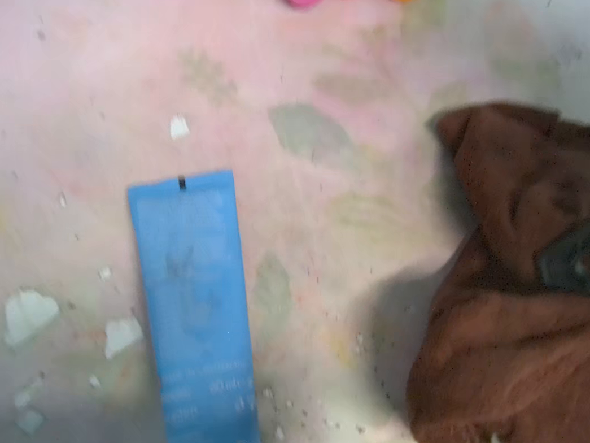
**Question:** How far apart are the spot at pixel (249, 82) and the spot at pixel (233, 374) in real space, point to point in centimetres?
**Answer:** That's roughly 13.3 cm.

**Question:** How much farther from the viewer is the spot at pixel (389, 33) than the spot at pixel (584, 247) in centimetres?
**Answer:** The gap is 9.4 cm.

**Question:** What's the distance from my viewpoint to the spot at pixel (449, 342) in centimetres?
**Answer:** I'd say 13.5 cm.

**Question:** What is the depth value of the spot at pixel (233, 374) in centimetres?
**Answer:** Somewhere near 13.3 cm.

